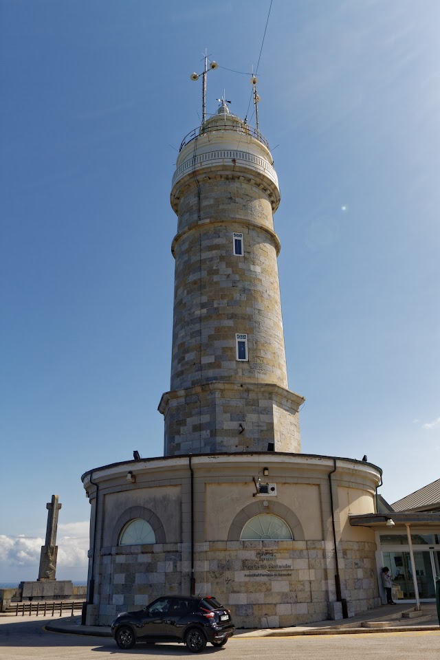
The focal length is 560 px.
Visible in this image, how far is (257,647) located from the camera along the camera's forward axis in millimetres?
13281

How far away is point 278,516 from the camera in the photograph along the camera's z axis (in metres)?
17.7

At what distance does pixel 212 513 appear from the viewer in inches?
684

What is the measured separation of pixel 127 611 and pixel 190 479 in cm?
446

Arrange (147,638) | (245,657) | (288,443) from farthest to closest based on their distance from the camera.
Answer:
1. (288,443)
2. (147,638)
3. (245,657)

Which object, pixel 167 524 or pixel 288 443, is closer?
pixel 167 524

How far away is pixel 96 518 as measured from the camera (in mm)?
19875

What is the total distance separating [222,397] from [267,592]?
7256 millimetres

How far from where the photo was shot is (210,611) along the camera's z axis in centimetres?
1355

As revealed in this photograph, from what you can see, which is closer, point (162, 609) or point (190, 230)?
point (162, 609)

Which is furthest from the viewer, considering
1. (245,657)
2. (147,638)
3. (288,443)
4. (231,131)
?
(231,131)

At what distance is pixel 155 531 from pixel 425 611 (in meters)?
8.88

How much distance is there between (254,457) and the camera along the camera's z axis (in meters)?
17.8

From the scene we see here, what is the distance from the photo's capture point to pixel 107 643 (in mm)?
15008

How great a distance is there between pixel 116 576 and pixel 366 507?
9034mm

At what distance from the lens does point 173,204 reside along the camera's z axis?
2775 cm

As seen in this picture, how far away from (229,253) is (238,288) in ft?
5.68

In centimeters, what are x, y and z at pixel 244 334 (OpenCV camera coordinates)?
(100, 18, 2292)

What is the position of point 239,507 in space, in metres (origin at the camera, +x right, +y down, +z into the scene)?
(0.62, 5.58, 17.48)

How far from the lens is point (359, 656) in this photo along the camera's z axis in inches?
444

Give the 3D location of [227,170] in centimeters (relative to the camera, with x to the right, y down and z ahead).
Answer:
(36, -735, 2559)

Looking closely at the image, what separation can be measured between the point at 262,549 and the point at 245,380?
6880mm

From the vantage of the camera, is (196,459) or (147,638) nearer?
(147,638)
